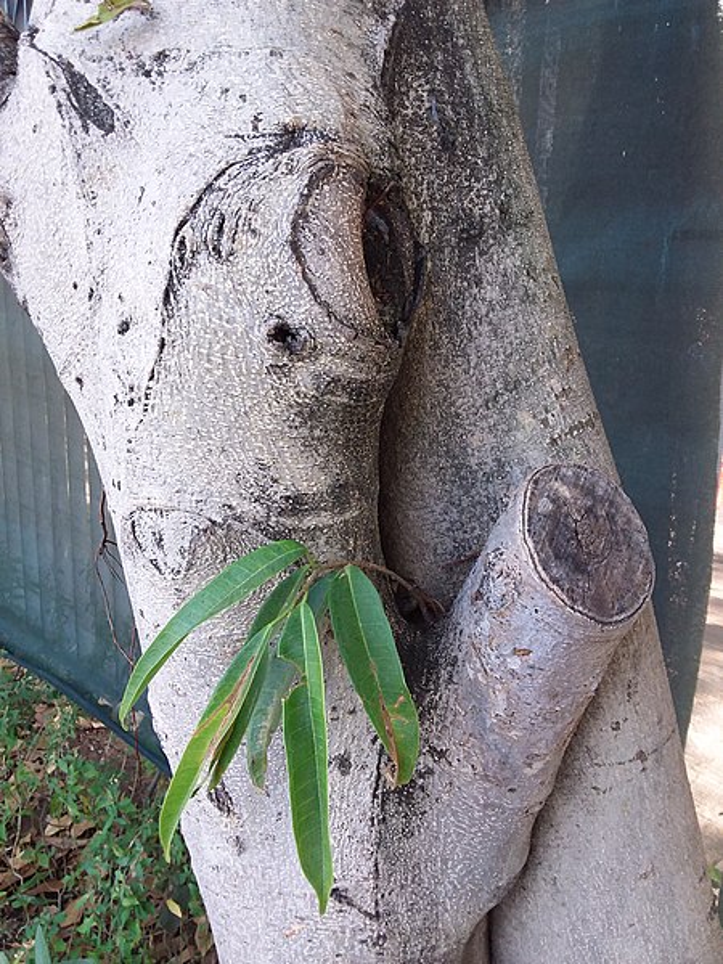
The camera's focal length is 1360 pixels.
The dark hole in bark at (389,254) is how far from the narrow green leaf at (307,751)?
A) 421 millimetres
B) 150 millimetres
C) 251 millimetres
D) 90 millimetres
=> A)
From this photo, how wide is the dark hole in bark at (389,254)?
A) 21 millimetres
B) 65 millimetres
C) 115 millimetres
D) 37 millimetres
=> D)
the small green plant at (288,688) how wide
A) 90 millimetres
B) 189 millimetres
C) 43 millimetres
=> B)
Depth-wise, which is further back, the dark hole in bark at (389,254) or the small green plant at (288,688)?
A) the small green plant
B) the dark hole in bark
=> B)
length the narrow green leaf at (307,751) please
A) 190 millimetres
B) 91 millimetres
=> A)
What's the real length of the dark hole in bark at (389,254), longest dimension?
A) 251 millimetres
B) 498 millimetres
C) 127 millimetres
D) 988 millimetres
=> C)
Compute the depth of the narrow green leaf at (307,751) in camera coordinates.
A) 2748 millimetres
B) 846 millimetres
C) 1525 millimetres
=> B)
